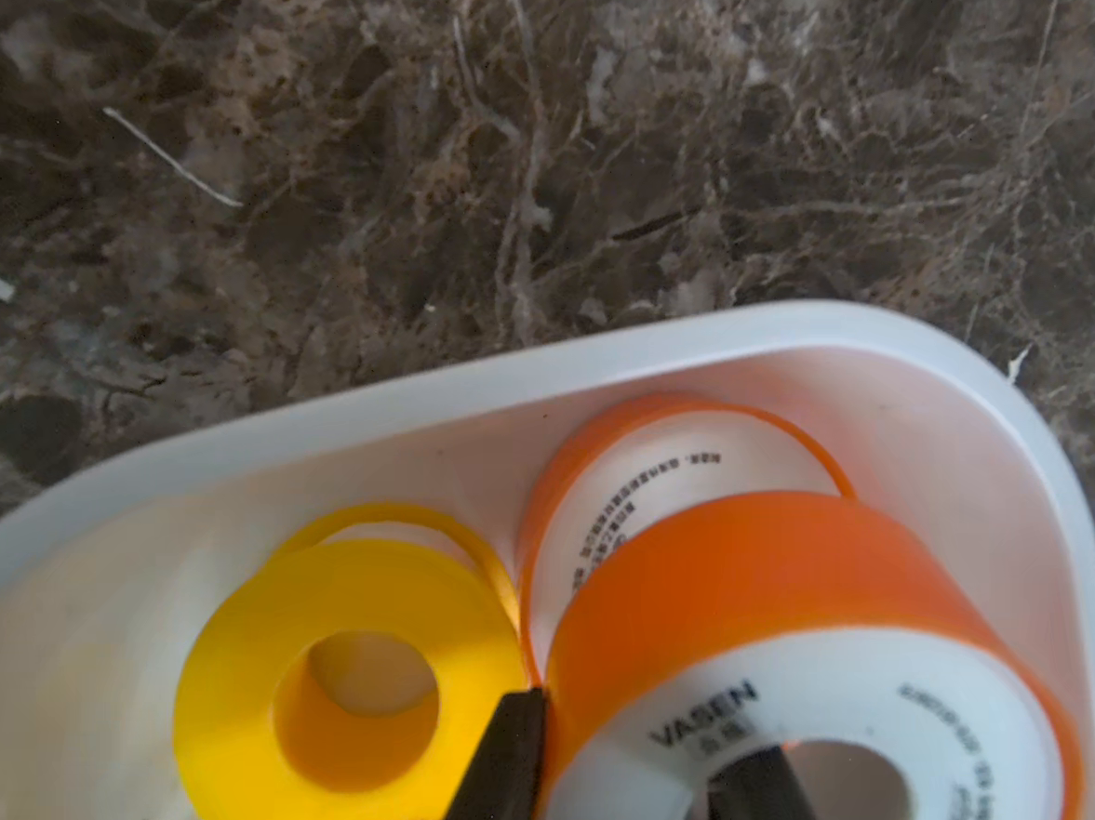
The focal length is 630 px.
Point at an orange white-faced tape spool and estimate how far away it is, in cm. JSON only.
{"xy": [777, 620], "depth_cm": 6.8}
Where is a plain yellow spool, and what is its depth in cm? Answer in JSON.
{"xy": [306, 779], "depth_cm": 10.8}
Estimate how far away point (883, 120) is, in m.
0.156
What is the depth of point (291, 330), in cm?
12.9
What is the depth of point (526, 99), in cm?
13.7
